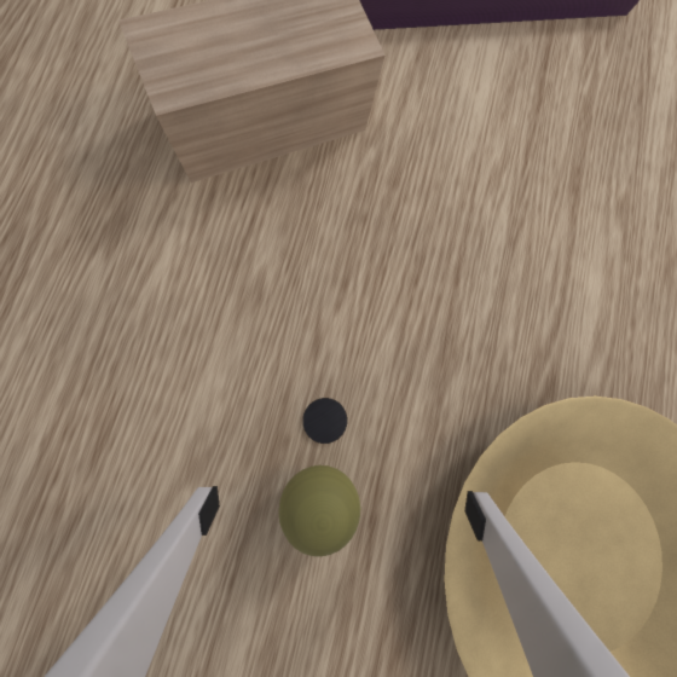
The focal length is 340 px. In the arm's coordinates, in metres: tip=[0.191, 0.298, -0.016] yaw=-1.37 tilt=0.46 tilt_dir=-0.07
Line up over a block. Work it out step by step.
Block: pixel (255, 76)
Going straight down, the gripper lands at: (338, 489)
Gap right in the image ~ -0.044 m
Gap up in the image ~ 0.192 m
Image right, in the arm's axes = (cos(yaw), sin(yaw)) = (cos(-1.37), sin(-1.37)) = (0.199, -0.980)
Image up, in the arm's axes = (-sin(yaw), cos(yaw)) = (0.980, 0.199)
Move = gap right * image right + gap up * image up = -0.044 * (0.199, -0.980) + 0.192 * (0.980, 0.199) = (0.179, 0.081) m
Goal = tip + move = (0.191, 0.298) + (0.179, 0.081) = (0.370, 0.379) m
Distance to move = sqrt(0.179**2 + 0.081**2) = 0.196 m
Lined up before moving (within 0.02 m)? 0.196 >= 0.02, so no
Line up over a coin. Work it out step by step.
Coin: pixel (324, 421)
Going straight down, the gripper lands at: (338, 489)
Gap right in the image ~ -0.005 m
Gap up in the image ~ 0.027 m
Image right, in the arm's axes = (cos(yaw), sin(yaw)) = (cos(-1.37), sin(-1.37)) = (0.199, -0.980)
Image up, in the arm's axes = (-sin(yaw), cos(yaw)) = (0.980, 0.199)
Move = gap right * image right + gap up * image up = -0.005 * (0.199, -0.980) + 0.027 * (0.980, 0.199) = (0.025, 0.010) m
Goal = tip + move = (0.191, 0.298) + (0.025, 0.010) = (0.216, 0.308) m
Distance to move = sqrt(0.025**2 + 0.010**2) = 0.027 m
Lined up before moving (within 0.02 m)? 0.027 >= 0.02, so no
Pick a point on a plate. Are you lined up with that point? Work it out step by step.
Plate: pixel (580, 530)
Going straight down, the gripper lands at: (338, 489)
Gap right in the image ~ 0.145 m
Gap up in the image ~ -0.035 m
Image right, in the arm's axes = (cos(yaw), sin(yaw)) = (cos(-1.37), sin(-1.37)) = (0.199, -0.980)
Image up, in the arm's axes = (-sin(yaw), cos(yaw)) = (0.980, 0.199)
Move = gap right * image right + gap up * image up = 0.145 * (0.199, -0.980) + (-0.035) * (0.980, 0.199) = (-0.005, -0.149) m
Goal = tip + move = (0.191, 0.298) + (-0.005, -0.149) = (0.186, 0.149) m
Distance to move = sqrt((-0.005)**2 + (-0.149)**2) = 0.149 m
Lined up (within 0.02 m)? 0.149 >= 0.02, so no
